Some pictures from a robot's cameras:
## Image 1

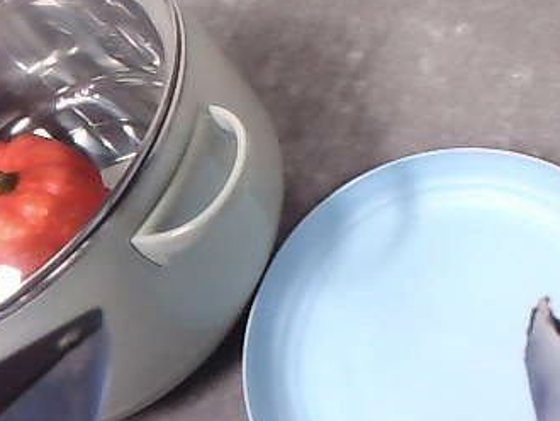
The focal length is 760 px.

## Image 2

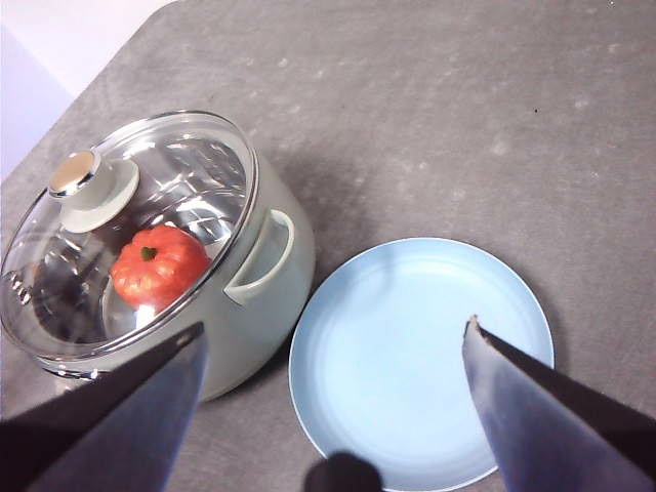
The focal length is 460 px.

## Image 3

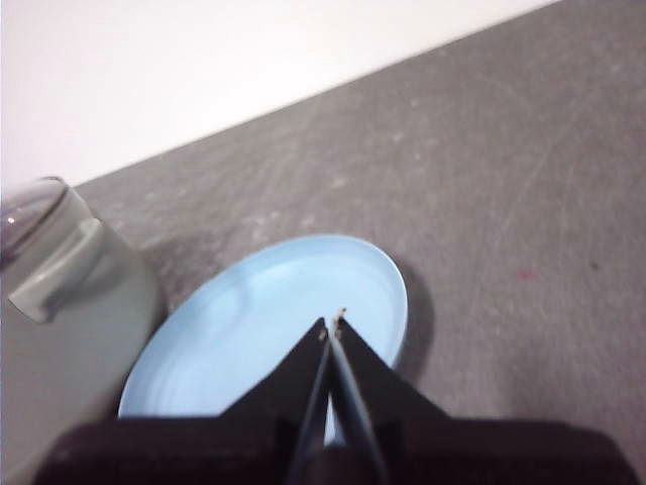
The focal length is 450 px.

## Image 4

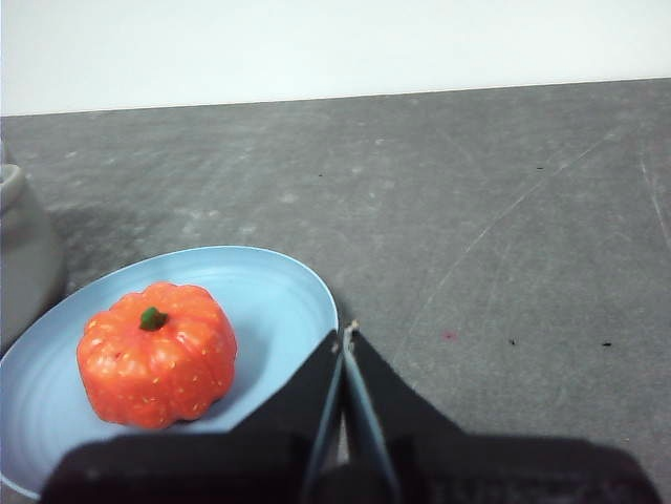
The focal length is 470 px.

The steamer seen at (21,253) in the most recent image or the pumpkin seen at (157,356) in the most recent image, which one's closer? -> the pumpkin
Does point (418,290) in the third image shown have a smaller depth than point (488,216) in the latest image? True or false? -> true
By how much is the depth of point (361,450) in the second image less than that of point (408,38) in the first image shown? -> 144 millimetres
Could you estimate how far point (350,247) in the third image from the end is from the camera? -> 453 millimetres
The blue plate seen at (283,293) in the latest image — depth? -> 334 millimetres
